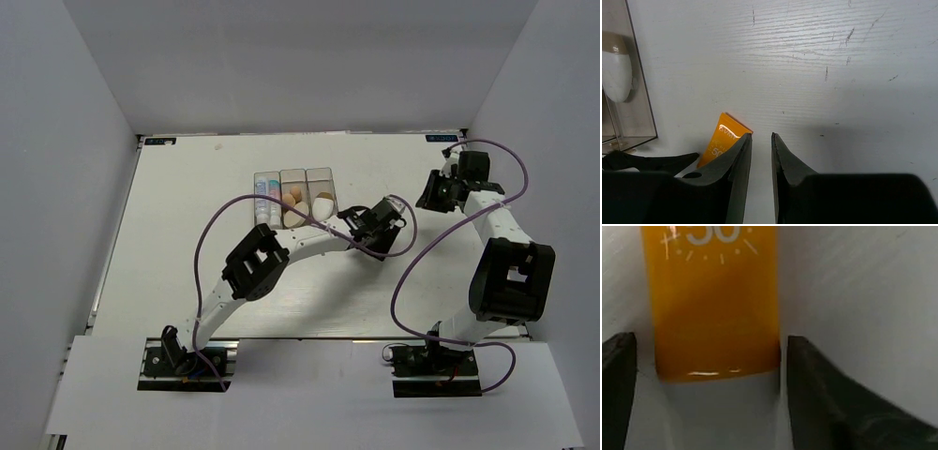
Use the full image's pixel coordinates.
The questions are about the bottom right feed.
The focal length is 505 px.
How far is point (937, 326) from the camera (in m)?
0.159
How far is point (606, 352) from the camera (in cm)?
12.5
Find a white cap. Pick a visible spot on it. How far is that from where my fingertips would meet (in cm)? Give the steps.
Where the fingertips would meet: pixel (708, 346), depth ≈ 14.9 cm
White cap: pixel (722, 419), depth ≈ 14.1 cm
Forward = object depth - fingertip depth = 14.1 - 14.9 = -0.8 cm
Right of the fingertips ≈ 0.4 cm
Down from the fingertips ≈ 2.0 cm
Straight-line distance = sqrt(forward^2 + right^2 + down^2) = sqrt((-0.8)^2 + 0.4^2 + 2.0^2) = 2.2 cm
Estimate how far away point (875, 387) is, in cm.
16.3
